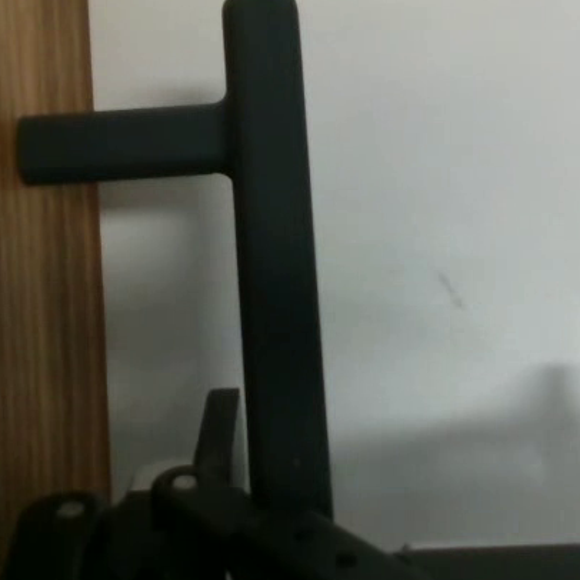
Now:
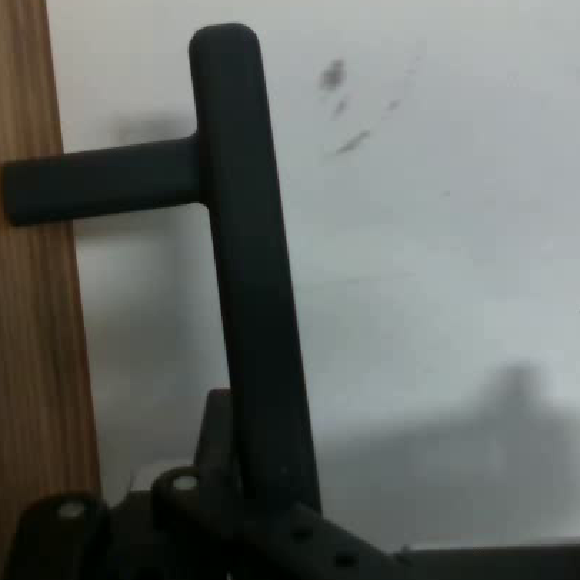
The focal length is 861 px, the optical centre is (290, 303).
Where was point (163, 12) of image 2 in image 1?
out of view
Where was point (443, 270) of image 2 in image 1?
out of view
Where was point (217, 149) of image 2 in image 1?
moved
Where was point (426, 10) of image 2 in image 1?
out of view
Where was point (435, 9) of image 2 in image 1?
out of view
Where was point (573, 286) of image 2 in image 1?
out of view
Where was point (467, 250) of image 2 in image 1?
out of view
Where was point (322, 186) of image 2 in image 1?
out of view
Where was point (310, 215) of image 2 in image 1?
out of view
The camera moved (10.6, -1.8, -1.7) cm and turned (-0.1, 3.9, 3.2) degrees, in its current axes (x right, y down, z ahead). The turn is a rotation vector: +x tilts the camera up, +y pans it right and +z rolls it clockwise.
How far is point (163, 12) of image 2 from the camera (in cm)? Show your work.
Match in image 1: out of view, so can't triangulate
Depth ≈ 23.1 cm
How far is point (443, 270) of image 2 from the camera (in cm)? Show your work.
Match in image 1: out of view, so can't triangulate
Depth ≈ 22.2 cm
